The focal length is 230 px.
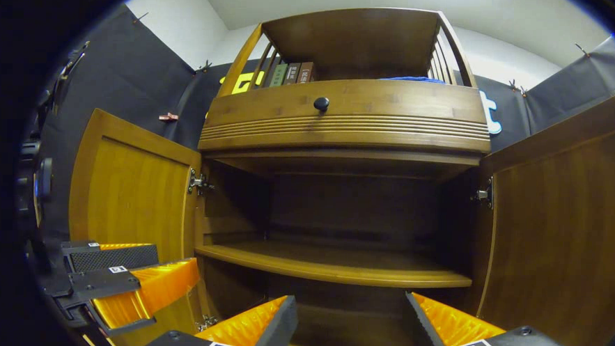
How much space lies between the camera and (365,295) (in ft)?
2.06

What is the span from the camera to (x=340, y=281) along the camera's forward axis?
1.065ft

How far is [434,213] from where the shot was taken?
0.62 metres

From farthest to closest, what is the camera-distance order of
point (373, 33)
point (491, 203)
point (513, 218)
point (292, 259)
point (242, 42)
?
point (242, 42) > point (373, 33) > point (292, 259) > point (491, 203) > point (513, 218)

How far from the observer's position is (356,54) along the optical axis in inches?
28.19

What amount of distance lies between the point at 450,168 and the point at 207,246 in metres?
0.54

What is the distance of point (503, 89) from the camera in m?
0.80

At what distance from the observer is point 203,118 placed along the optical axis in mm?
980

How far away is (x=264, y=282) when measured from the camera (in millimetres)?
707

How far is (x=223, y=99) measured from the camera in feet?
1.53

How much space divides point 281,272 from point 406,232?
0.45 m

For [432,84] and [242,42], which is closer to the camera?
[432,84]

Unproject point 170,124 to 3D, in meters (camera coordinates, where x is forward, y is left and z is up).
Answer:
(0.952, 0.697, 0.289)

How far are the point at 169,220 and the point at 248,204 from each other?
1.004 feet

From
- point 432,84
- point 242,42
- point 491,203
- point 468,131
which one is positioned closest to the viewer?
point 491,203

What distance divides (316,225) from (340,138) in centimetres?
45.2

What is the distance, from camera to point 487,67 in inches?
34.04

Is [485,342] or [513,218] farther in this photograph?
[513,218]

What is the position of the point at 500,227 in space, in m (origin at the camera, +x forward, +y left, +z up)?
(0.208, -0.257, -0.078)

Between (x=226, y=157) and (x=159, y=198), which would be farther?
(x=226, y=157)

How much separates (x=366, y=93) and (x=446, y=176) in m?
0.28

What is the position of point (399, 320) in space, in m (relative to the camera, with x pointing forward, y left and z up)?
(0.544, -0.287, -0.560)

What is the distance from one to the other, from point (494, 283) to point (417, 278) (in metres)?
0.14
